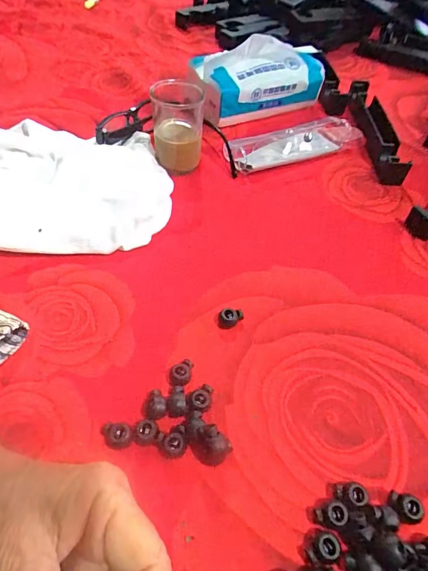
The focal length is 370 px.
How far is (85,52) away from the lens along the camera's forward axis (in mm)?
576

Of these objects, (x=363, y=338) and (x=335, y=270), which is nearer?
(x=363, y=338)

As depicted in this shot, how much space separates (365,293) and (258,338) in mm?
106

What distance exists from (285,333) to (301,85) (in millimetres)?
345

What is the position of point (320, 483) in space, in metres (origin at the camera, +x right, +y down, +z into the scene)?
(0.066, 0.123, 0.233)

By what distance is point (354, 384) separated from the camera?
0.892ft

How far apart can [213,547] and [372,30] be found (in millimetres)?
744

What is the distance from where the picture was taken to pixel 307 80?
1.551ft

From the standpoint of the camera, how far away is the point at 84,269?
0.322 metres

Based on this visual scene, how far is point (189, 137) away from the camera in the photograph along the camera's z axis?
38.2 centimetres

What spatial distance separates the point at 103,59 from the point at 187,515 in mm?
609

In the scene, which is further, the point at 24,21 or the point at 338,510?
the point at 24,21

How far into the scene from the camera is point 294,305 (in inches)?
12.25

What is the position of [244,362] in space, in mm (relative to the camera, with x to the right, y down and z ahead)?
(23, 57, 278)

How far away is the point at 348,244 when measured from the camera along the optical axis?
1.163 ft

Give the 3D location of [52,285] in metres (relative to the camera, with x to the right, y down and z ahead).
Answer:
(-0.133, 0.000, 0.310)

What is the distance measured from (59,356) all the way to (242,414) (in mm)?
139

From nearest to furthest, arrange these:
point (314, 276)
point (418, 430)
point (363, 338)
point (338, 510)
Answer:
1. point (338, 510)
2. point (418, 430)
3. point (363, 338)
4. point (314, 276)

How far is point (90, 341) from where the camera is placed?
0.928 ft

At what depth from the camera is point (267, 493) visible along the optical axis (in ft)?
0.750

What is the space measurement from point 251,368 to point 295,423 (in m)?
0.047

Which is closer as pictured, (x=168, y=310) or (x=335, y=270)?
(x=168, y=310)

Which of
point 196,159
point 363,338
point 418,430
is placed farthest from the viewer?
point 196,159
